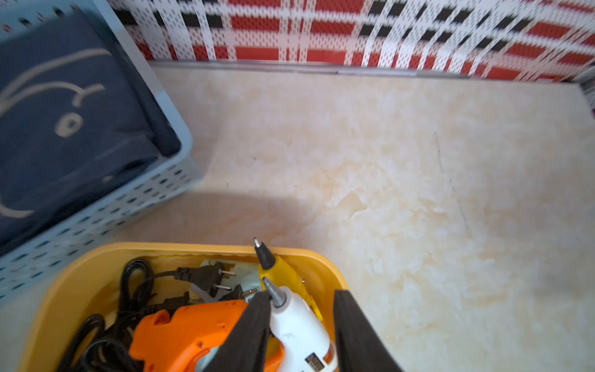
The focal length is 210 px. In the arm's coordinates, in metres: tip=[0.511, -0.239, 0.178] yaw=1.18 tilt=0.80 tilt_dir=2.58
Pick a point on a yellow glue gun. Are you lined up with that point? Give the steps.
Yellow glue gun: pixel (279, 270)
Where the gripper would land if lowered straight down: (287, 286)
Offset right in the image ≈ -0.003 m
Offset up in the image ≈ 0.008 m
Image right, in the arm's axes = (cos(yaw), sin(yaw)) = (cos(1.18), sin(1.18)) = (0.381, 0.925)
Image up, in the arm's axes = (-sin(yaw), cos(yaw)) = (-0.925, 0.381)
Move = offset right × image right + offset up × image up = -0.003 × (0.381, 0.925) + 0.008 × (-0.925, 0.381) = (-0.009, 0.000) m
Goal = tip + move = (0.511, -0.239) + (-0.009, 0.000) = (0.502, -0.239) m
Distance to move = √((-0.009)² + 0.000²) = 0.009 m
Lined up (within 0.02 m)? 0.009 < 0.02, so yes
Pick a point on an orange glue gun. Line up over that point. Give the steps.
Orange glue gun: pixel (187, 329)
Where the gripper would land if lowered straight down: (287, 286)
Offset right in the image ≈ -0.074 m
Offset up in the image ≈ -0.031 m
Image right, in the arm's axes = (cos(yaw), sin(yaw)) = (cos(1.18), sin(1.18)) = (0.381, 0.925)
Image up, in the arm's axes = (-sin(yaw), cos(yaw)) = (-0.925, 0.381)
Move = offset right × image right + offset up × image up = -0.074 × (0.381, 0.925) + (-0.031) × (-0.925, 0.381) = (0.000, -0.080) m
Goal = tip + move = (0.511, -0.239) + (0.000, -0.080) = (0.511, -0.319) m
Distance to move = √(0.000² + (-0.080)²) = 0.080 m
Lined up to begin with (within 0.02 m)? 0.080 ≥ 0.02, so no
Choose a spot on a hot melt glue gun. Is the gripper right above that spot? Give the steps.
Hot melt glue gun: pixel (299, 325)
Where the gripper would land if lowered straight down: (287, 286)
Offset right in the image ≈ 0.008 m
Offset up in the image ≈ -0.023 m
Image right, in the arm's axes = (cos(yaw), sin(yaw)) = (cos(1.18), sin(1.18)) = (0.381, 0.925)
Image up, in the arm's axes = (-sin(yaw), cos(yaw)) = (-0.925, 0.381)
Move = offset right × image right + offset up × image up = 0.008 × (0.381, 0.925) + (-0.023) × (-0.925, 0.381) = (0.024, -0.001) m
Goal = tip + move = (0.511, -0.239) + (0.024, -0.001) = (0.535, -0.240) m
Distance to move = √(0.024² + (-0.001)²) = 0.024 m
Lined up (within 0.02 m)? 0.024 ≥ 0.02, so no
